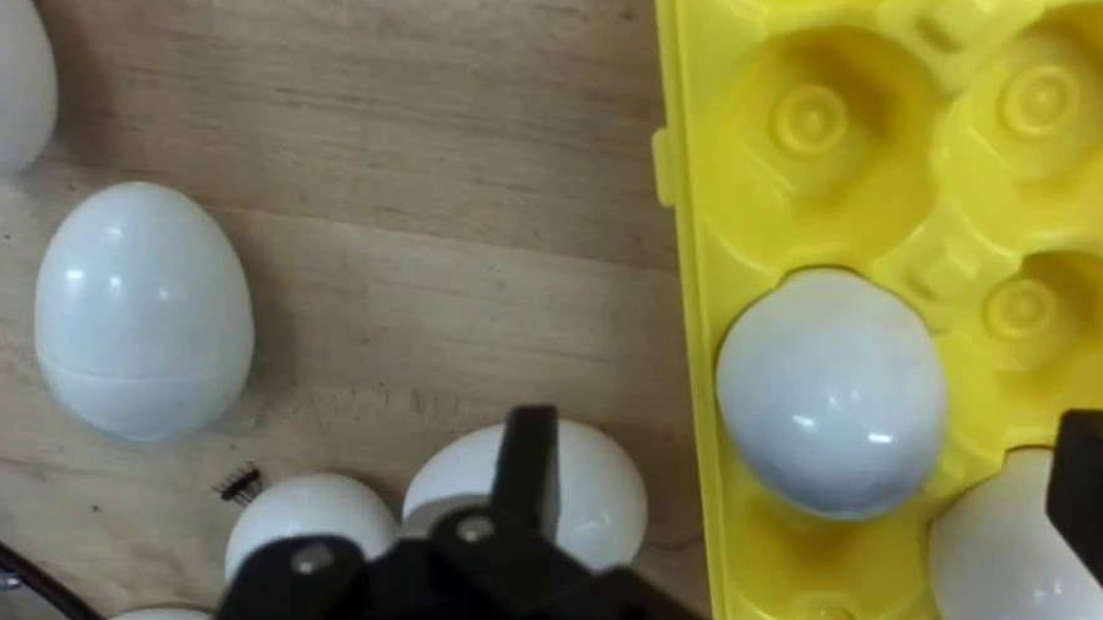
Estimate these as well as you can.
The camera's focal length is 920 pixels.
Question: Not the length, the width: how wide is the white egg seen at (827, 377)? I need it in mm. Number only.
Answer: 42

